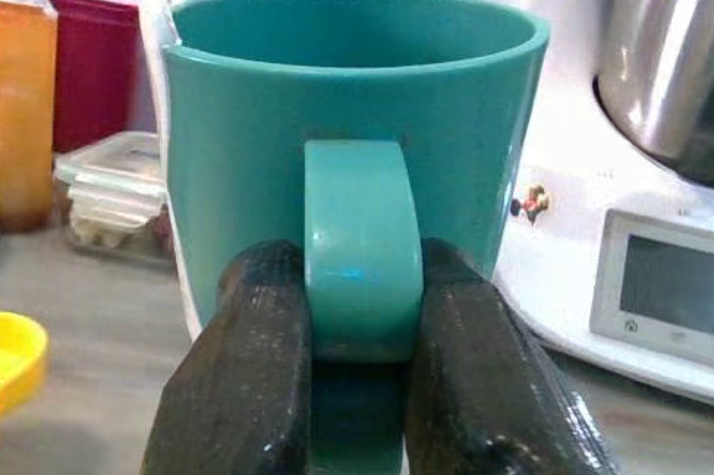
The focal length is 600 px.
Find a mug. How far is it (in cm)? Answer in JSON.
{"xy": [346, 122], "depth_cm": 9.2}
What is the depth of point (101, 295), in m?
0.37
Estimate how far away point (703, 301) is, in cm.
35.6
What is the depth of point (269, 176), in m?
0.10
